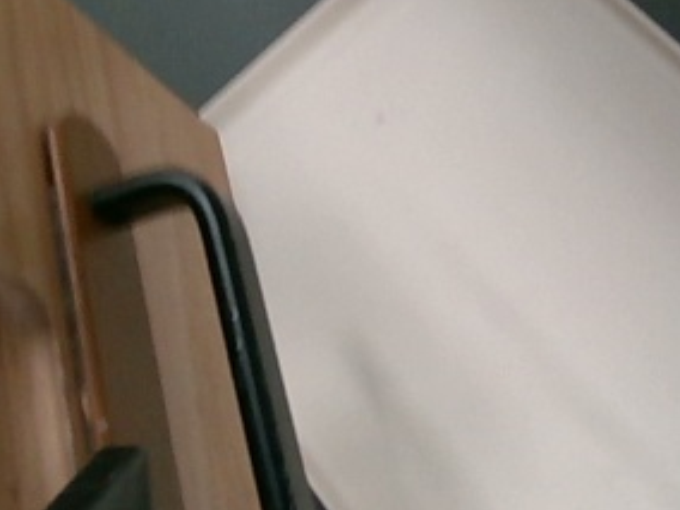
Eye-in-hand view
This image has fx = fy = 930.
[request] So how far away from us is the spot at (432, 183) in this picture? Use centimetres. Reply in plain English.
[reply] The z-distance from the camera to the spot at (432, 183) is 46.5 cm.
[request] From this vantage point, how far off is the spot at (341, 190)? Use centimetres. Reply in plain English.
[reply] The spot at (341, 190) lies at roughly 48.1 cm from the camera.
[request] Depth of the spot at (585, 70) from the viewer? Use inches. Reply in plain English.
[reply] The estimated depth of the spot at (585, 70) from the camera is 17.7 in.
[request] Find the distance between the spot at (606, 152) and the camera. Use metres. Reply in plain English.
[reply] From where the picture was taken, the spot at (606, 152) is about 0.438 m away.
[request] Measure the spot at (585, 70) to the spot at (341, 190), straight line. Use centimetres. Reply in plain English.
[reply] The segment joining the spot at (585, 70) and the spot at (341, 190) has a length of 13.9 cm.
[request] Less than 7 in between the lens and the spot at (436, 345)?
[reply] no
